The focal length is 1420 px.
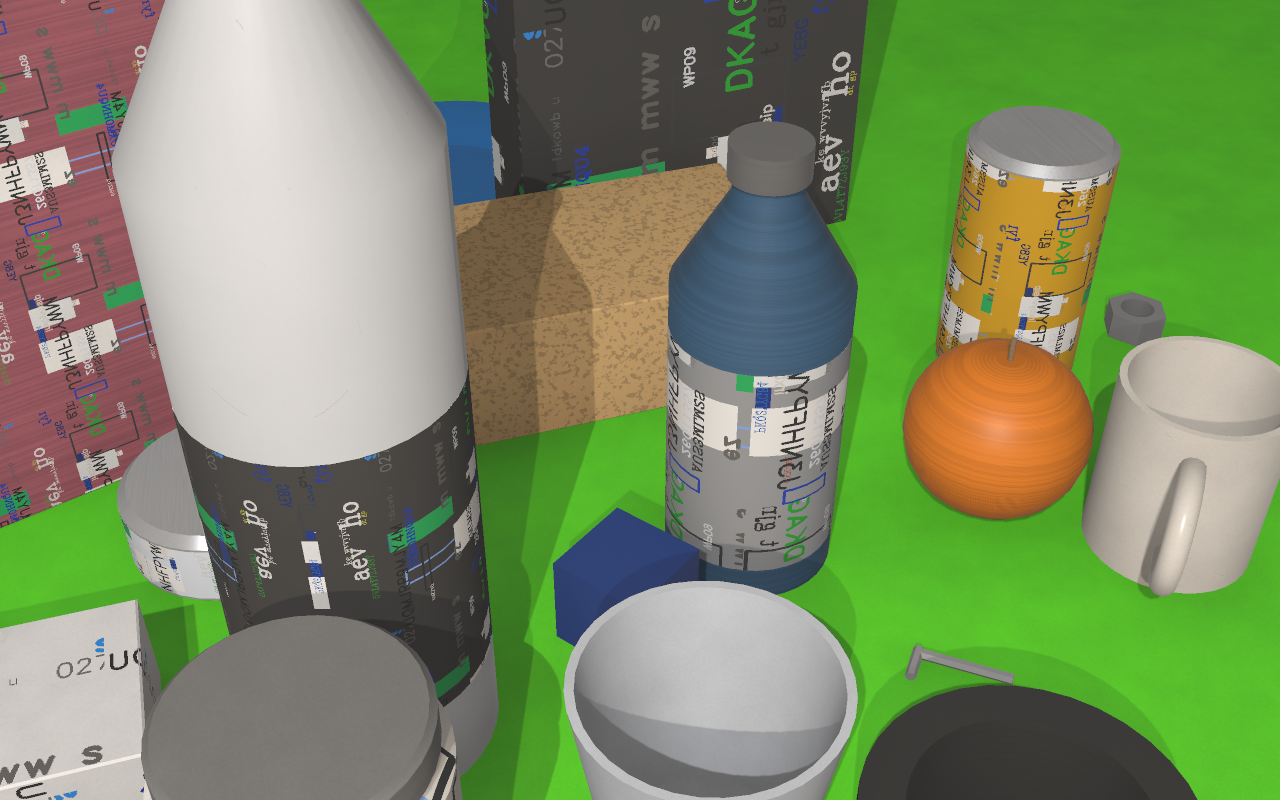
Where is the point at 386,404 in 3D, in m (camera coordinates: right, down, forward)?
(-0.070, 0.001, 0.390)

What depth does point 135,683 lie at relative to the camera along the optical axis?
0.48 meters

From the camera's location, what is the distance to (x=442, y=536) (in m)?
0.43

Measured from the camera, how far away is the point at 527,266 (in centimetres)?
64.8

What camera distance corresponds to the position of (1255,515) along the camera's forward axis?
0.55 meters

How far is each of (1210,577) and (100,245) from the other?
462 mm

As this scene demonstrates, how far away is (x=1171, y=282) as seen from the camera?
29.66 inches

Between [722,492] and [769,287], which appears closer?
[769,287]

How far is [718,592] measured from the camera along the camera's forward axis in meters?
0.46

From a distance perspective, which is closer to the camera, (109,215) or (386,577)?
(386,577)

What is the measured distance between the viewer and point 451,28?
1021 millimetres

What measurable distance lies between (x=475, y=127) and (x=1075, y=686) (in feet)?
1.69

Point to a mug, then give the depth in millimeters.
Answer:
(1185, 464), 528 millimeters

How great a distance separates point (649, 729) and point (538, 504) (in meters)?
0.16

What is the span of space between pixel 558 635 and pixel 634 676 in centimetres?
9.3

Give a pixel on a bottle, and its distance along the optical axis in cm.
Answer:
[758,370], 49.9 cm

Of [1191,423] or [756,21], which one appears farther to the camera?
[756,21]

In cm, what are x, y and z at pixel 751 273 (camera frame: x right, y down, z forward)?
(3.8, -4.4, 48.8)

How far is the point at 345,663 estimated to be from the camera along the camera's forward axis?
0.37m
